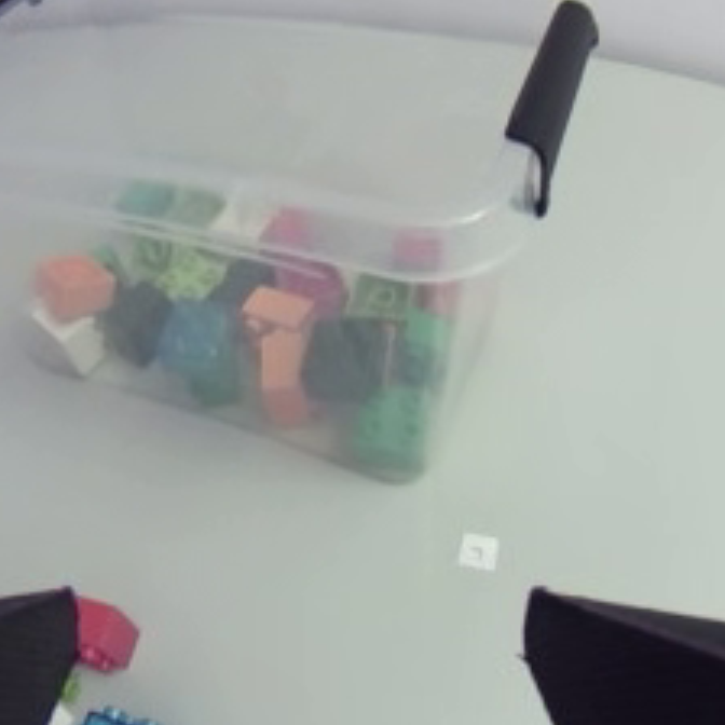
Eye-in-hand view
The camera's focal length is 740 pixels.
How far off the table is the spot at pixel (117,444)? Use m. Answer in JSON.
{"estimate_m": 0.000}

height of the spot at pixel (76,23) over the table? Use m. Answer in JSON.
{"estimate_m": 0.143}

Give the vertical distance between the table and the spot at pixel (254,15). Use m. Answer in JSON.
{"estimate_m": 0.142}

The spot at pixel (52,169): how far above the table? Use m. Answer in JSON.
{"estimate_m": 0.174}

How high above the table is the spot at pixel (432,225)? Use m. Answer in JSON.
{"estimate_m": 0.177}

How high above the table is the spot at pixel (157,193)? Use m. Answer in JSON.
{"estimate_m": 0.171}

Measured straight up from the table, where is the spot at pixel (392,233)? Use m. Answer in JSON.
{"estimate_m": 0.174}

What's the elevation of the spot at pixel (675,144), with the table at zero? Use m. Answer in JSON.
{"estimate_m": 0.000}

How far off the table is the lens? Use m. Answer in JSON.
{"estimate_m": 0.297}

